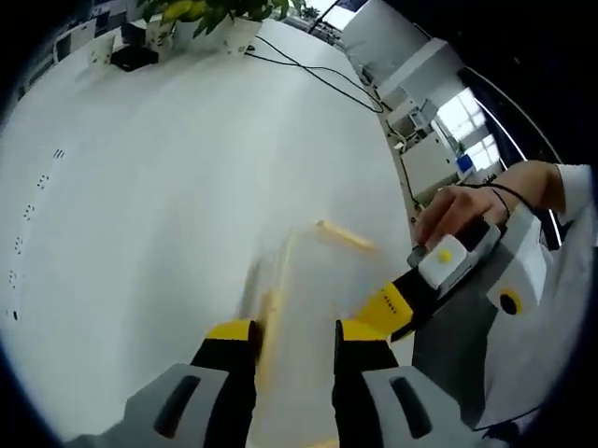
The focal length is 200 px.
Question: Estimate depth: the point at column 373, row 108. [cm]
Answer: 56.3cm

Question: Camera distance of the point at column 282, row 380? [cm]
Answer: 15.2cm

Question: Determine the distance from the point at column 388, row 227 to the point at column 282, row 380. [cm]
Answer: 28.3cm

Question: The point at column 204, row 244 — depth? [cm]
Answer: 16.7cm

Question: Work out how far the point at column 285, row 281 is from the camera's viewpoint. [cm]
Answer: 19.3cm

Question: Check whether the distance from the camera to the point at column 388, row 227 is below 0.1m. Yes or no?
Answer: no

